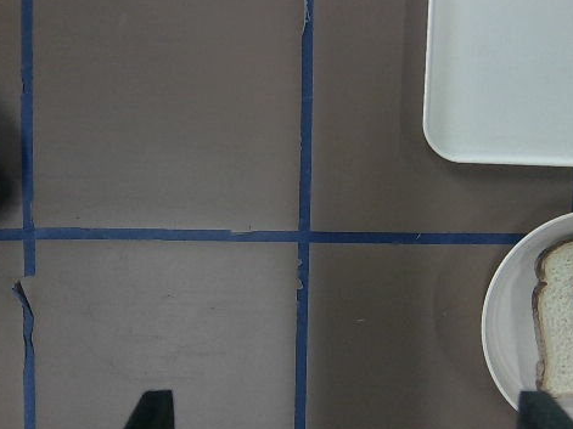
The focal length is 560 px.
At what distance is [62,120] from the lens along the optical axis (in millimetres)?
490

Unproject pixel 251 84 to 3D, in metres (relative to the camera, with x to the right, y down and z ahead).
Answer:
(-0.030, -0.113, 0.486)

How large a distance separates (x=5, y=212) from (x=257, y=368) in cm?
25.9

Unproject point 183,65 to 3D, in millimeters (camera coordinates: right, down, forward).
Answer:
(-89, -129, 485)

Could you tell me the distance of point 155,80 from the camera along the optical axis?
1.596ft

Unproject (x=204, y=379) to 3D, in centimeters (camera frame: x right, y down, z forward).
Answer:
(-7.2, 14.6, 50.3)

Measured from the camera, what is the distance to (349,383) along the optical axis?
502 mm

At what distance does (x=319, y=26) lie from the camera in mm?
482

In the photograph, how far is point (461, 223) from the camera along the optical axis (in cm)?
49.2

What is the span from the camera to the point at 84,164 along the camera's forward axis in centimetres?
49.2

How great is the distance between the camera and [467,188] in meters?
0.490

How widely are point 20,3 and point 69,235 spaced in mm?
204

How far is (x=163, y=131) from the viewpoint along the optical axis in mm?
489

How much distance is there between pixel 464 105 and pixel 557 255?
0.496ft

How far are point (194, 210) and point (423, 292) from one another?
0.214m

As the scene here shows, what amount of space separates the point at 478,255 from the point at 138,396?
32.5 cm

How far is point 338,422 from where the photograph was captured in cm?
50.5

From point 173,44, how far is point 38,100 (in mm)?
126
